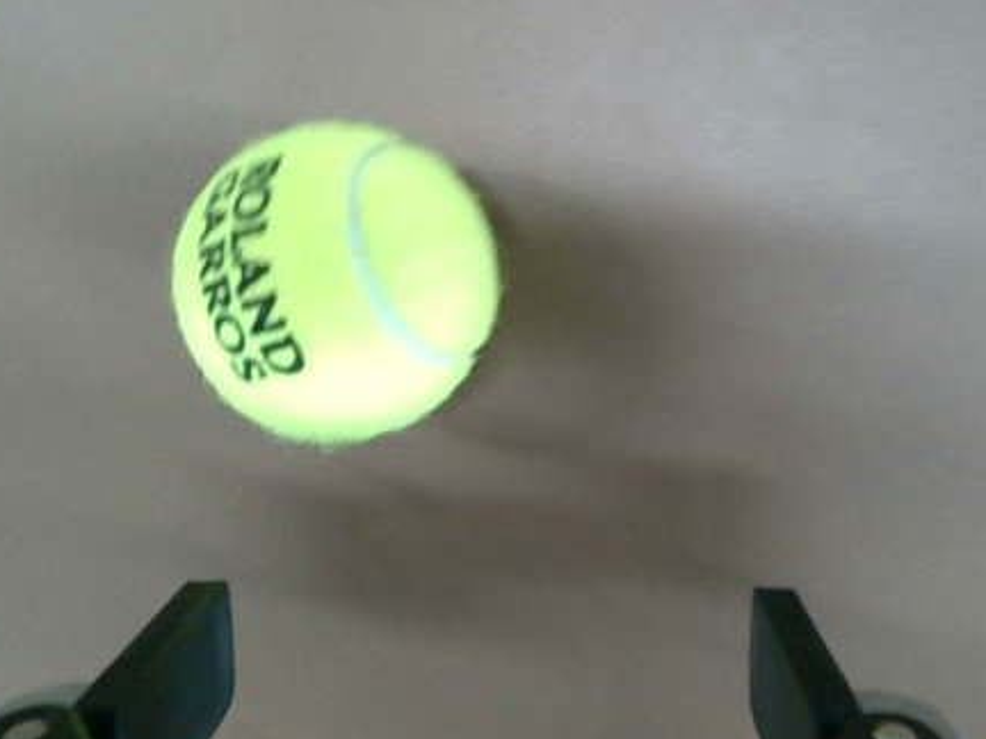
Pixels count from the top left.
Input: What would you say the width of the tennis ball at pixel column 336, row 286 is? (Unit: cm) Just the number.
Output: 6.3
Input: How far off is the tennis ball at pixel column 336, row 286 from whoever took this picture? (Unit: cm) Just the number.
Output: 15.9
